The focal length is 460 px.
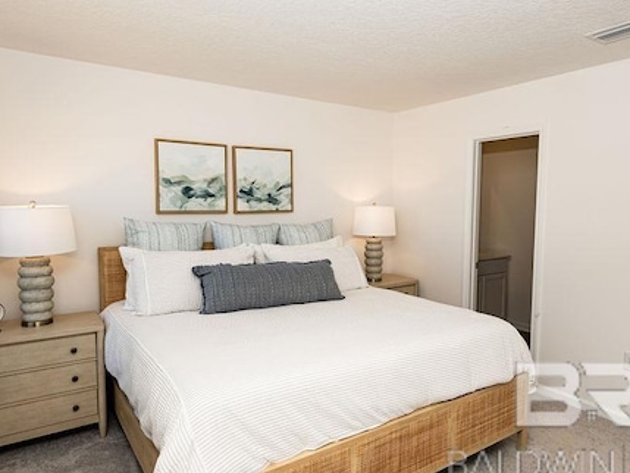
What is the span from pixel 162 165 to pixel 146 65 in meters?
0.68

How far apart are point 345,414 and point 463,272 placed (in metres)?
2.44

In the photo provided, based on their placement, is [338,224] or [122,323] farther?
[338,224]

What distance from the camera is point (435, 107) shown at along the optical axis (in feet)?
13.5

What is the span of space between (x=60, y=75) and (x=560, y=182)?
3.40 meters

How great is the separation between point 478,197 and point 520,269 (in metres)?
1.52

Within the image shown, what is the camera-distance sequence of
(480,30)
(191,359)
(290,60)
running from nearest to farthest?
(191,359) < (480,30) < (290,60)

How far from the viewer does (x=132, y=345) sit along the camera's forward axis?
2313 mm

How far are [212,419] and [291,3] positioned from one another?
1798 millimetres

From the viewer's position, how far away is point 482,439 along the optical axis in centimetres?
233

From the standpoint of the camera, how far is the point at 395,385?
1975mm

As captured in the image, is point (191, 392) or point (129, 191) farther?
point (129, 191)

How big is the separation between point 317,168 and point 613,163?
7.53 ft

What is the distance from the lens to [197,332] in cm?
233

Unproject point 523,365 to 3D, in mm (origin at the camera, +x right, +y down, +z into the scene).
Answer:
(1146, 705, 2477)

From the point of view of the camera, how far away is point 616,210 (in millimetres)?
2856

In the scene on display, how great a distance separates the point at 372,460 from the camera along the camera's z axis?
75.7 inches

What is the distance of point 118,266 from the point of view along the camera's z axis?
3.18 metres

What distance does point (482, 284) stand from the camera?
4.40 m

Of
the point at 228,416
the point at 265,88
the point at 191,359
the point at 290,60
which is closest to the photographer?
the point at 228,416

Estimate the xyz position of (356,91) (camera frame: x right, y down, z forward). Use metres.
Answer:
(0.34, -1.17, 3.75)

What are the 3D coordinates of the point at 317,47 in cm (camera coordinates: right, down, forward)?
(2, -110, 273)
